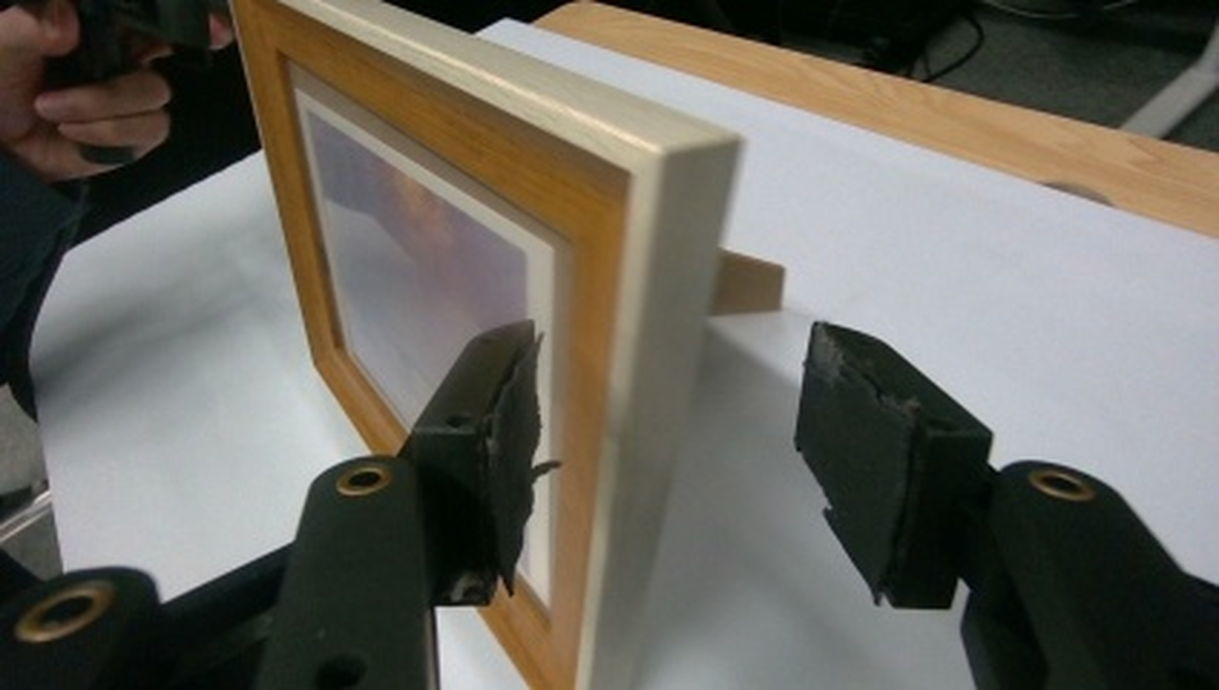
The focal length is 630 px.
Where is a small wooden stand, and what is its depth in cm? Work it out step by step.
Position in the image: (748, 283)
Edge pixels: (746, 311), (754, 259)
Apparent span = sqrt((754 - 746)^2 + (311 - 259)^2) = 53 px
Physical span: about 2.7 cm
Depth = focal length * physical span / apparent span = 630 * 2.7 / 53 = 32.1 cm
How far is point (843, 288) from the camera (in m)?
0.32
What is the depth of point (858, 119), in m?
0.44
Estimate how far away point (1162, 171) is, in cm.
35.1
